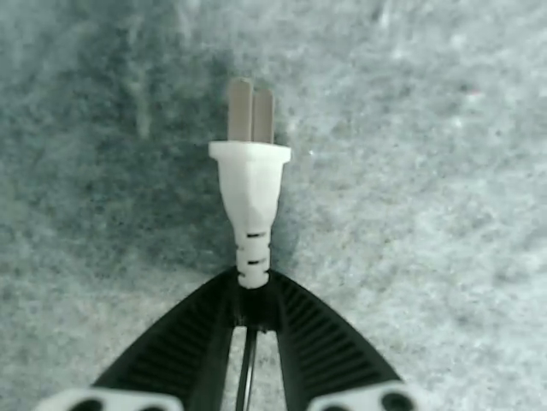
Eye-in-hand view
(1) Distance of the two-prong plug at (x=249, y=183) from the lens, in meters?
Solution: Around 0.092 m.
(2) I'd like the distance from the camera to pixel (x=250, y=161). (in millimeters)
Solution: It's roughly 90 mm from the lens.
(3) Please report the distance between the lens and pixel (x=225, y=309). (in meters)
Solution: Estimated at 0.102 m.
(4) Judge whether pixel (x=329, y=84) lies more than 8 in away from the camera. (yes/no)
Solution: No.
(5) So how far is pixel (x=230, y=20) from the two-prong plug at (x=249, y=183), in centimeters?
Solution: Around 4.9 cm.
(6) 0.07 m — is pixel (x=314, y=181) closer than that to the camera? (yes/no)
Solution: No.
